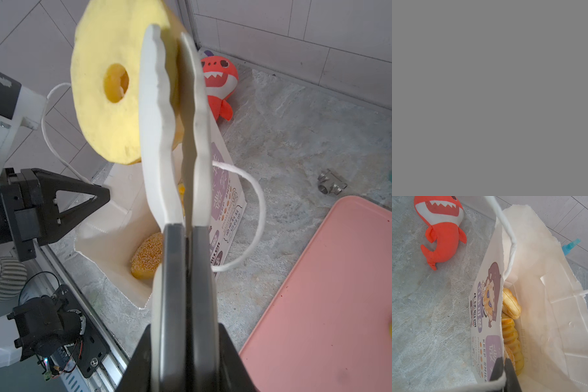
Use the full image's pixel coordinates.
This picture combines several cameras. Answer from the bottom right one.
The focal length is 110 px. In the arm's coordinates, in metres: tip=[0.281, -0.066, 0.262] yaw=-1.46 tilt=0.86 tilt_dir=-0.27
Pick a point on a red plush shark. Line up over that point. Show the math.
Red plush shark: pixel (441, 229)
Going straight down, the gripper lands at: (465, 345)
Offset right in the picture ≈ -0.098 m
Offset up in the picture ≈ 0.284 m
Picture right, in the arm's axes = (cos(yaw), sin(yaw)) = (cos(-1.46), sin(-1.46)) = (0.111, -0.994)
Picture up, in the arm's axes = (-sin(yaw), cos(yaw)) = (0.994, 0.111)
Move = offset right × picture right + offset up × picture up = -0.098 × (0.111, -0.994) + 0.284 × (0.994, 0.111) = (0.271, 0.129) m
New position = tip + move = (0.281, -0.066) + (0.271, 0.129) = (0.552, 0.063) m
Length of the move = √(0.271² + 0.129²) = 0.300 m
Lined up already (within 0.02 m)? 0.300 ≥ 0.02, so no
